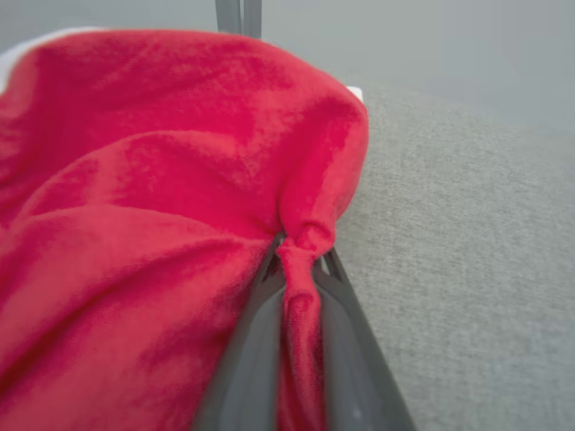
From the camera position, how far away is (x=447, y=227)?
0.449ft

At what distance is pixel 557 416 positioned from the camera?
95 mm

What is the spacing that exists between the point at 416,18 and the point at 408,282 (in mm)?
450

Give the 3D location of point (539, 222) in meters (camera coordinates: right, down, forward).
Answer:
(0.129, 0.004, 0.147)

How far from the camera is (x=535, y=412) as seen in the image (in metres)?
0.095

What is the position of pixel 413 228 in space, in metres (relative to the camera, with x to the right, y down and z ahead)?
(0.057, 0.006, 0.134)

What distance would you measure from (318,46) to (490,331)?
48.8cm

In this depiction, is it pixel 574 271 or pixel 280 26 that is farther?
pixel 280 26

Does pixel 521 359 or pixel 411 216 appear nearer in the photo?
pixel 521 359

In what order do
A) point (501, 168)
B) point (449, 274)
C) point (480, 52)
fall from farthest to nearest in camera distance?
point (480, 52) > point (501, 168) > point (449, 274)

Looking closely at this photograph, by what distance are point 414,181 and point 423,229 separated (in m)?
0.031

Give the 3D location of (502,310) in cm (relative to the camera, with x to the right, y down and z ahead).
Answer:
(8.6, 3.8, 11.5)

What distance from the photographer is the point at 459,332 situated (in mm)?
108

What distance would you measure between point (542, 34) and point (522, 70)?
0.176 ft

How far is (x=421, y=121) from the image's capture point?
19.1 cm

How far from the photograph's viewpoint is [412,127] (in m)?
0.185

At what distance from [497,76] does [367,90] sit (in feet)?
1.253

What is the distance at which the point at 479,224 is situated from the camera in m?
0.141

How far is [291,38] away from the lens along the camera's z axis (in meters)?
0.481

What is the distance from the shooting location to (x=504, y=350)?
106mm

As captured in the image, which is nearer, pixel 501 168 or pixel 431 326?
pixel 431 326

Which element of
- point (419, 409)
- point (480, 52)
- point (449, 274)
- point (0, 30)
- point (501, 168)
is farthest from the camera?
point (480, 52)
